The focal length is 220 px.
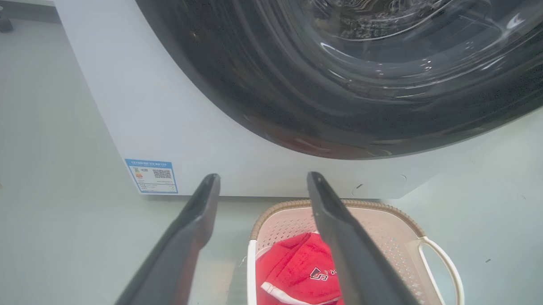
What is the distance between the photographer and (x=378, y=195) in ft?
1.631

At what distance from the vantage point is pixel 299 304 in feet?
1.047

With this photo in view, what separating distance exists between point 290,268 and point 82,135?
55.1 centimetres

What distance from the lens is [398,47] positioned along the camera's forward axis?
0.222m

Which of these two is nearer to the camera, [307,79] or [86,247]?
[307,79]

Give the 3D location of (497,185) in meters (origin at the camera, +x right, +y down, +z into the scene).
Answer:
(0.847, 0.120, 0.780)

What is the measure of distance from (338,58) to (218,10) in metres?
0.118

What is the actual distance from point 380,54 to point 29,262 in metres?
0.593

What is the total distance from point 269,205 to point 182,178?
208 mm

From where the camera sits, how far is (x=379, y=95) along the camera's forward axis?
0.767 feet

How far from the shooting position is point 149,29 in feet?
0.600

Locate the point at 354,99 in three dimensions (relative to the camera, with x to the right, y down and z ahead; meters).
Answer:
(0.086, -0.055, 0.231)

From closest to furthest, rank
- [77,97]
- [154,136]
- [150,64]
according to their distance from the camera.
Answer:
[150,64] < [154,136] < [77,97]

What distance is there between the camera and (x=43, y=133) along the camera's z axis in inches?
18.60

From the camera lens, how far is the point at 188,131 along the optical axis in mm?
289

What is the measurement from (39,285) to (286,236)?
1.356 ft

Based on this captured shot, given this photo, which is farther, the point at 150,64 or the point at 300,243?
the point at 300,243

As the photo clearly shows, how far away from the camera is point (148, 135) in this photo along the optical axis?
0.952 ft

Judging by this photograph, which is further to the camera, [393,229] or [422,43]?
[393,229]

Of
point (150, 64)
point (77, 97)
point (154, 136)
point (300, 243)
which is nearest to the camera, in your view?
point (150, 64)

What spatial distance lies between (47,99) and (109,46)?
557 mm

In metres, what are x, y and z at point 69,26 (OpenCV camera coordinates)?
(-0.171, -0.108, 0.177)

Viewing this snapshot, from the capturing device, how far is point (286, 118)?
0.230m
